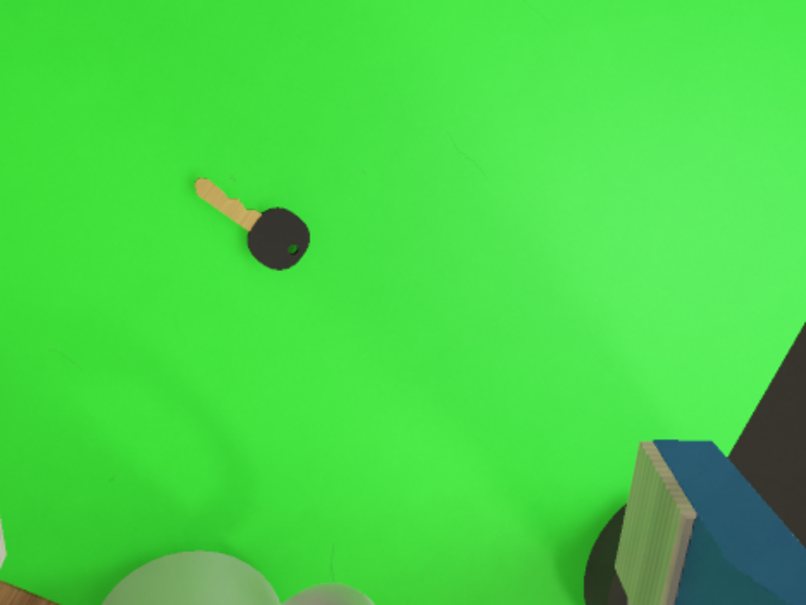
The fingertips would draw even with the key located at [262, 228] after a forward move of 8 in.
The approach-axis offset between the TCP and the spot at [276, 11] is 8 in.
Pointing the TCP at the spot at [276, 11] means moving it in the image up.
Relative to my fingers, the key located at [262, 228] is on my left.
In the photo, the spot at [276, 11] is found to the left of the gripper.
